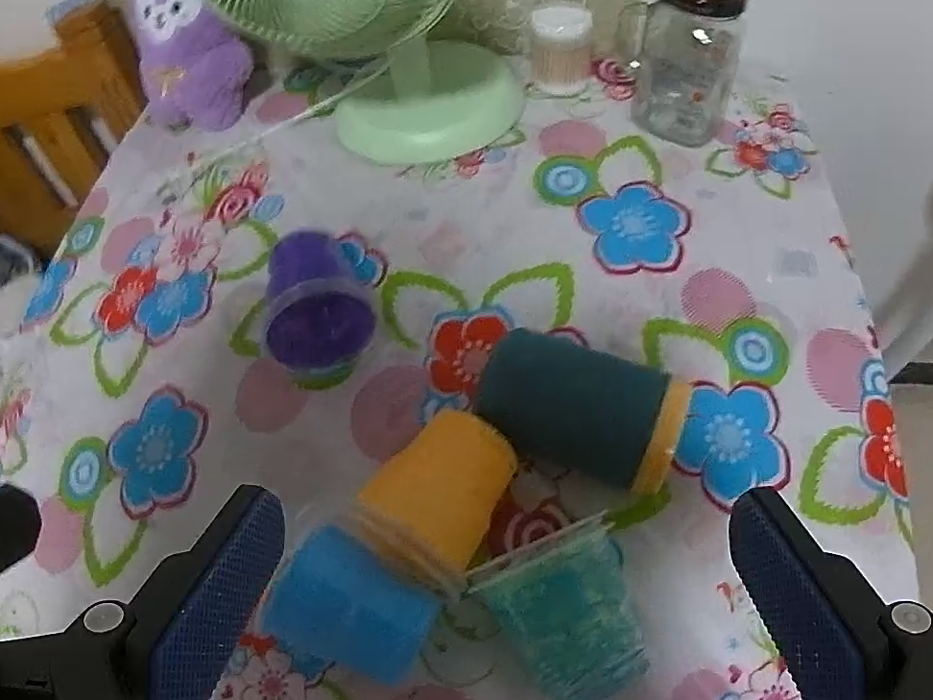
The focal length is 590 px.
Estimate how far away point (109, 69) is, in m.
0.512
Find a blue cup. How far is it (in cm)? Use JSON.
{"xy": [348, 603], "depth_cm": 23.9}
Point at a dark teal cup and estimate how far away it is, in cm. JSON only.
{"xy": [580, 410], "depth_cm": 29.5}
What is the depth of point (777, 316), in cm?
37.8
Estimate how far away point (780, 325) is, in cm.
37.4
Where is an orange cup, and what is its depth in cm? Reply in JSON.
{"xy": [442, 483], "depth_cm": 27.1}
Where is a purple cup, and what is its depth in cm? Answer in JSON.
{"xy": [314, 314], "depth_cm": 36.3}
